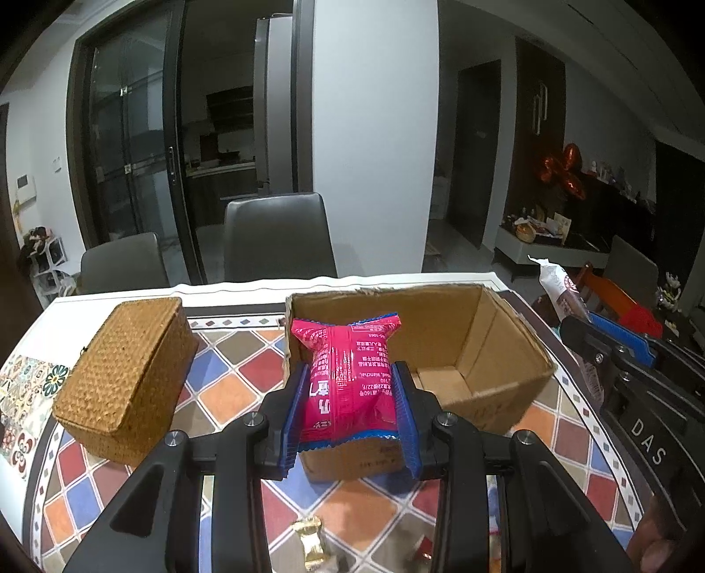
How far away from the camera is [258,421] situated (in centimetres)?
7.4

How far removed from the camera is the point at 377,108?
100.9cm

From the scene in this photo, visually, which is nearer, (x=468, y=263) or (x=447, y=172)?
(x=468, y=263)

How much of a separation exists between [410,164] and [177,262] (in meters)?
1.502

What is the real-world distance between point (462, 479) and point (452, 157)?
371.0cm

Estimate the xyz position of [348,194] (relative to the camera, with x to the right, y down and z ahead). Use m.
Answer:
(-0.005, -0.505, 1.239)

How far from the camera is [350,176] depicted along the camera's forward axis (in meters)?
1.189

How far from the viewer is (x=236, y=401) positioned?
33.1cm

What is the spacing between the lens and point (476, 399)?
0.560 ft

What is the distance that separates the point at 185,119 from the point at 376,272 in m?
3.203

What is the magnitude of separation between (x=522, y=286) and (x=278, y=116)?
88.43 inches

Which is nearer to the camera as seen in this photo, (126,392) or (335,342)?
(335,342)

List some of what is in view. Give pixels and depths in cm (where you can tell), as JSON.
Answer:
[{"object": "gold-wrapped candy", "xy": [310, 545]}, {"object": "closed wicker box", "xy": [127, 370], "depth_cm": 24.2}, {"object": "pink snack packet", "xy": [350, 374], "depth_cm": 10.4}, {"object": "open cardboard box", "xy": [506, 352], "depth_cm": 26.6}, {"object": "patterned tablecloth", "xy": [247, 366], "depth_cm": 38.7}, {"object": "stick", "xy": [559, 285], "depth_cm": 12.4}]

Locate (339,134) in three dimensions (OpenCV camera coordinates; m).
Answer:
(-0.043, -0.747, 1.067)

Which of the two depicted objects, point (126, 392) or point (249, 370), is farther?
point (249, 370)

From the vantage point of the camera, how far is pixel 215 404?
0.323 meters

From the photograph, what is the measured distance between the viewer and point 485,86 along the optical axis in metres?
1.915

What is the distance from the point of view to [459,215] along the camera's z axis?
305.9cm
